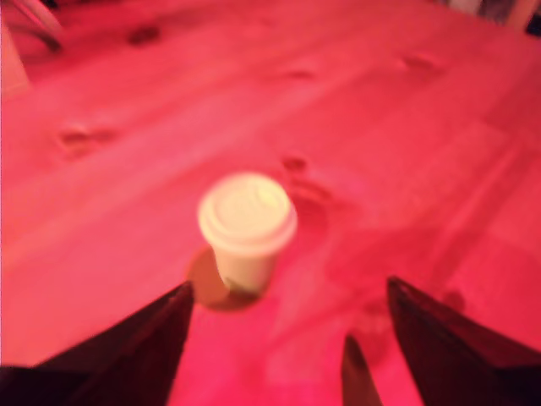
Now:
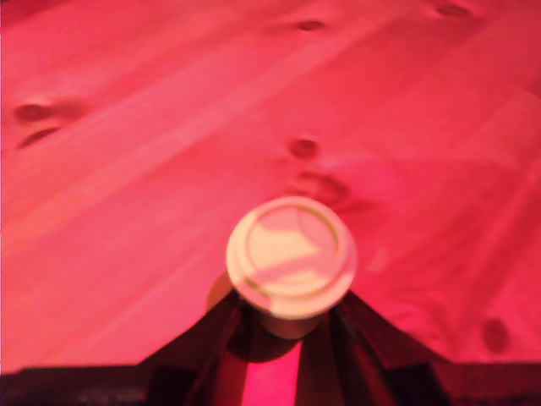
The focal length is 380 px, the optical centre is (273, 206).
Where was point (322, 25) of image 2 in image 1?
[310, 75]
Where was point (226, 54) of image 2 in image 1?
[232, 96]
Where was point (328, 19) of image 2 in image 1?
[315, 70]
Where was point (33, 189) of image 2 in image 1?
[75, 192]
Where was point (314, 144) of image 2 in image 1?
[303, 161]
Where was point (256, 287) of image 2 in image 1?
moved
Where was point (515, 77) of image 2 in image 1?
[471, 112]
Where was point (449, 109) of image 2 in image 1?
[415, 136]
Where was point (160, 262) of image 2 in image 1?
[177, 245]
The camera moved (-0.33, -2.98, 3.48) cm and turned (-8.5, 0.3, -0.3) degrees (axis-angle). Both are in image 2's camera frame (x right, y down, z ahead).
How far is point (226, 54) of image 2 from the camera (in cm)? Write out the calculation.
Match in image 1: (232, 96)
Lens distortion: small
Without the rotation = (232, 96) rotated by (8.5, -0.3, 0.3) degrees = (228, 31)
Disparity in y = 31 - 54 = -23 px
Pixels from centre = 31 - 206 = -175 px
Depth = (focal length * move down - pixels from centre * move ahead) / disparity = (380 * (-2.98) - (-175) * 3.48) / (-23) = (-1132.4 - (-609)) / (-23) = -523.4 / (-23) = 22.8 cm
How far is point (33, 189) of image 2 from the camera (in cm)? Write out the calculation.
Match in image 1: (75, 192)
Lens distortion: small
Without the rotation = (75, 192) rotated by (8.5, -0.3, 0.3) degrees = (69, 134)
Disparity in y = 134 - 189 = -55 px
Pixels from centre = 134 - 206 = -72 px
Depth = (focal length * move down - pixels from centre * move ahead) / disparity = (380 * (-2.98) - (-72) * 3.48) / (-55) = (-1132.4 - (-250.56)) / (-55) = -881.84 / (-55) = 16.0 cm
